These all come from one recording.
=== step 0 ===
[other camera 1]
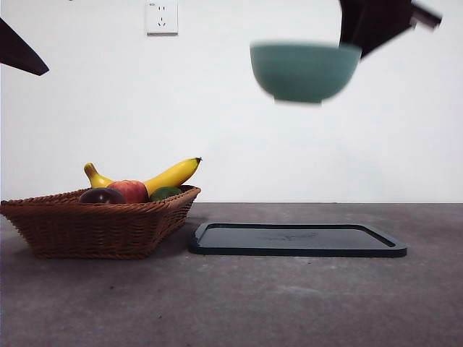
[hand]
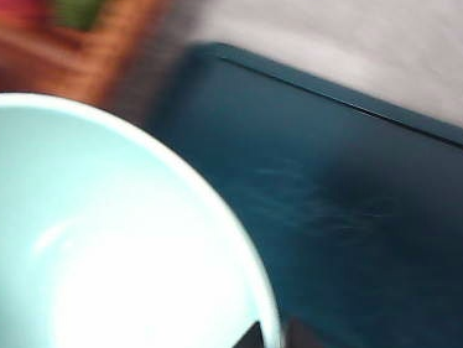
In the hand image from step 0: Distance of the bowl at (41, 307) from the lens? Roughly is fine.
Approx. 17 centimetres.
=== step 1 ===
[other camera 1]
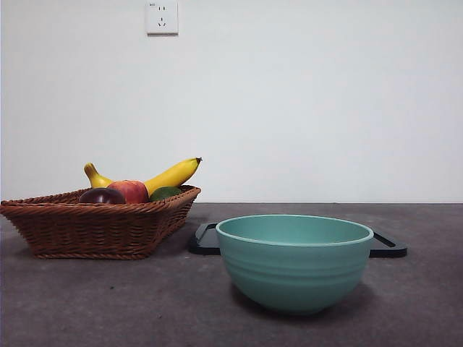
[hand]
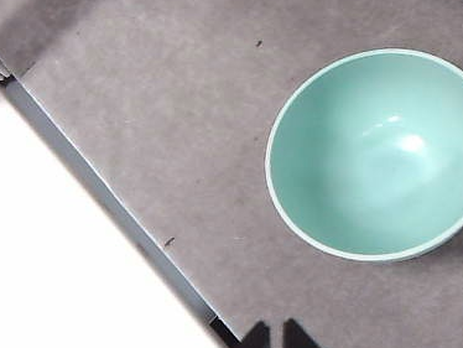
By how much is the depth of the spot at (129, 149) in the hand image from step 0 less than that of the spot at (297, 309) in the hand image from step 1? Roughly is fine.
19 centimetres.
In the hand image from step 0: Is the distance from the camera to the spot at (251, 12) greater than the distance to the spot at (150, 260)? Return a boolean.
True
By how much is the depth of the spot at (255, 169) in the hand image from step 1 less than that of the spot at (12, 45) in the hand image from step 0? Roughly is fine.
6 centimetres.
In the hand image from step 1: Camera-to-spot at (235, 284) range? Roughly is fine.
Approx. 35 centimetres.
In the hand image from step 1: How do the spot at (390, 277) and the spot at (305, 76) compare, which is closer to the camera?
The spot at (390, 277).
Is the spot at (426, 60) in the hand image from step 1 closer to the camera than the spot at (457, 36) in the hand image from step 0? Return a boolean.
True
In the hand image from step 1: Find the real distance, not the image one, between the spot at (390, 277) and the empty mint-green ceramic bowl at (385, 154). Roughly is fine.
Approx. 8 centimetres.
